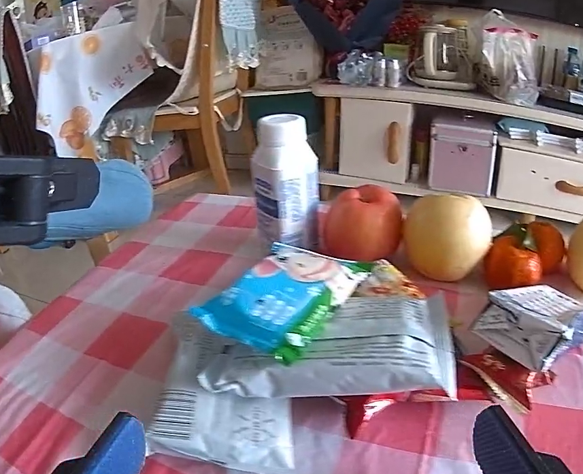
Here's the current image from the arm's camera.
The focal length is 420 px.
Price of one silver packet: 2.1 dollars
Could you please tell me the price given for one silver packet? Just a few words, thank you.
2.1 dollars
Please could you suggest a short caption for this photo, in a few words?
Fruit and packets on a checked tablecloth
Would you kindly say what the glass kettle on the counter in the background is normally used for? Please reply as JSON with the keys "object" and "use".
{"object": "glass kettle", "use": "boiling water"}
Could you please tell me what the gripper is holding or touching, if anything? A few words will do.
Nothing that can be seen
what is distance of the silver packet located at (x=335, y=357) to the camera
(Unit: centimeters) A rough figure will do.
Approx. 21cm
